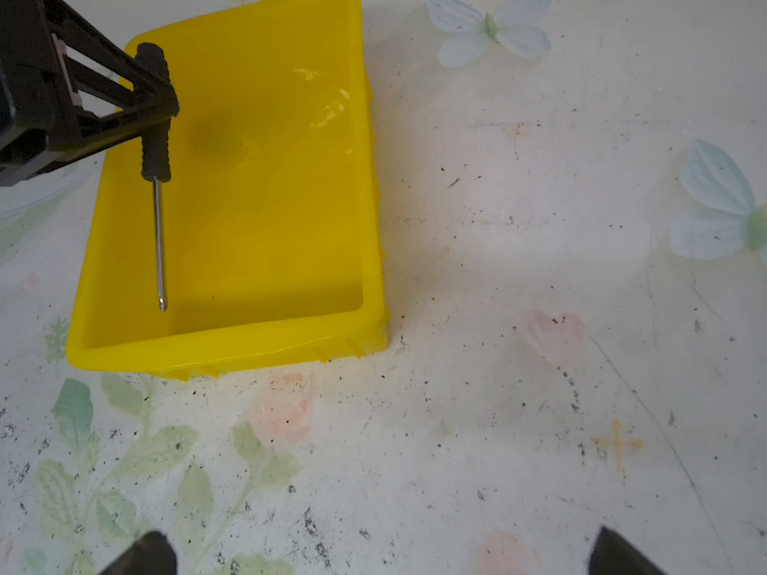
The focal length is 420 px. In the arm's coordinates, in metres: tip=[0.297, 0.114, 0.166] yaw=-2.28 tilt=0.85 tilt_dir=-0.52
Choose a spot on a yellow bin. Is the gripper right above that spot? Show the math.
Yellow bin: pixel (270, 194)
Spot straight below the gripper: (434, 508)
Gap right in the image ~ -0.117 m
Gap up in the image ~ 0.211 m
Image right, in the arm's axes = (cos(yaw), sin(yaw)) = (cos(-2.28), sin(-2.28)) = (-0.651, -0.759)
Image up, in the arm's axes = (-sin(yaw), cos(yaw)) = (0.759, -0.651)
Move = gap right * image right + gap up * image up = -0.117 * (-0.651, -0.759) + 0.211 * (0.759, -0.651) = (0.236, -0.049) m
New position = tip + move = (0.297, 0.114) + (0.236, -0.049) = (0.533, 0.065) m
Length of the move = sqrt(0.236**2 + (-0.049)**2) = 0.241 m
Lined up (within 0.02 m)? 0.241 >= 0.02, so no
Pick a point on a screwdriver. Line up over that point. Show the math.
Screwdriver: pixel (156, 160)
Spot straight below the gripper: (434, 508)
Gap right in the image ~ -0.140 m
Gap up in the image ~ 0.174 m
Image right, in the arm's axes = (cos(yaw), sin(yaw)) = (cos(-2.28), sin(-2.28)) = (-0.651, -0.759)
Image up, in the arm's axes = (-sin(yaw), cos(yaw)) = (0.759, -0.651)
Move = gap right * image right + gap up * image up = -0.140 * (-0.651, -0.759) + 0.174 * (0.759, -0.651) = (0.223, -0.007) m
New position = tip + move = (0.297, 0.114) + (0.223, -0.007) = (0.520, 0.107) m
Length of the move = sqrt(0.223**2 + (-0.007)**2) = 0.223 m
Lined up to begin with (within 0.02 m)? 0.223 >= 0.02, so no
